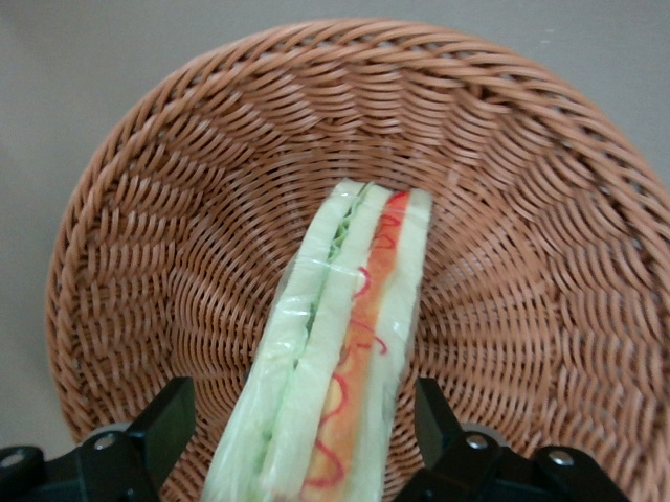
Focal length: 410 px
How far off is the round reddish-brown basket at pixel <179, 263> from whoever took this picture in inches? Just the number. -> 9.1
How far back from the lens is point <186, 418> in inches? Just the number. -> 5.6
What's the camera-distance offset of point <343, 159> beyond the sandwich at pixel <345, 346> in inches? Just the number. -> 2.8
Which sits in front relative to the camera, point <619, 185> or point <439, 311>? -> point <619, 185>
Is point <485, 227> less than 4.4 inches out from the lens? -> nope
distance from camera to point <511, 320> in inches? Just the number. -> 8.0
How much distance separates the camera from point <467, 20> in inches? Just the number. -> 7.8
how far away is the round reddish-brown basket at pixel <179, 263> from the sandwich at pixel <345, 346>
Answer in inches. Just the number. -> 5.3
